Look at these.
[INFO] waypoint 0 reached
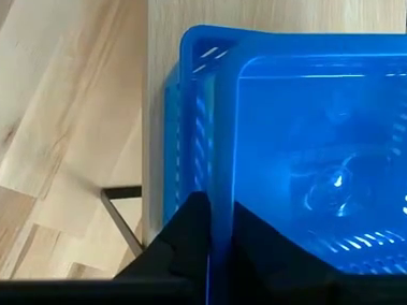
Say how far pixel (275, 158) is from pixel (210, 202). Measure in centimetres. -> 8.5 cm
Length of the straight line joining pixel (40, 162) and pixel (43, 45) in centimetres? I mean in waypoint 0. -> 10.0 cm
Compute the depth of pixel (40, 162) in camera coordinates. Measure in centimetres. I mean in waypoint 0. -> 29.2 cm
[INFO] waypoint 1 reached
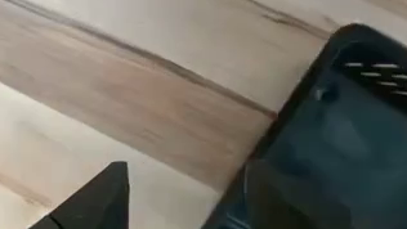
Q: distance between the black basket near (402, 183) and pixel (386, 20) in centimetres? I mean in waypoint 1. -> 6.8 cm
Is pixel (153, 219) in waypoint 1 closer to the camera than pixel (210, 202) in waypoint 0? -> nope
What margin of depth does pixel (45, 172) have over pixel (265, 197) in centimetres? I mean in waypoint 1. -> 9.9 cm
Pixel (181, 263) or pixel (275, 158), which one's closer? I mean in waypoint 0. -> pixel (181, 263)
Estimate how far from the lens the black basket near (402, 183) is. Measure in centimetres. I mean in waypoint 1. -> 18.6 cm
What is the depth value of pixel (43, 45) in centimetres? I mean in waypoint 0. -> 28.3 cm
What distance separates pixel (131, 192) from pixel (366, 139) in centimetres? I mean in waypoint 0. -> 21.5 cm
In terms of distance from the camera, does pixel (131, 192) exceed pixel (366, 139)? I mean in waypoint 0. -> yep
